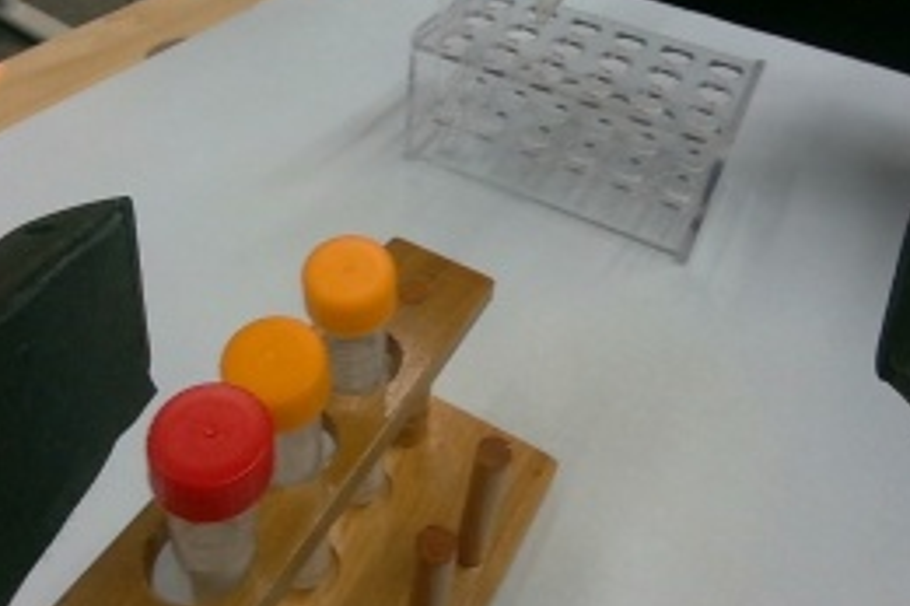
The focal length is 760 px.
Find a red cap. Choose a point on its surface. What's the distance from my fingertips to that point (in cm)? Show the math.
Where the fingertips would meet: at (505, 251), depth ~ 11.4 cm
Red cap: at (211, 436), depth ~ 12.6 cm
Forward = object depth - fingertip depth = 12.6 - 11.4 = 1.2 cm
Right of the fingertips ~ -4.8 cm
Down from the fingertips ~ 3.1 cm
Distance = sqrt(forward**2 + right**2 + down**2) = sqrt(1.2**2 + (-4.8)**2 + 3.1**2) = 5.8 cm
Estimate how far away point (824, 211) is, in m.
0.396
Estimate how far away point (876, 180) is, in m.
0.421
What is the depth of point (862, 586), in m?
0.248
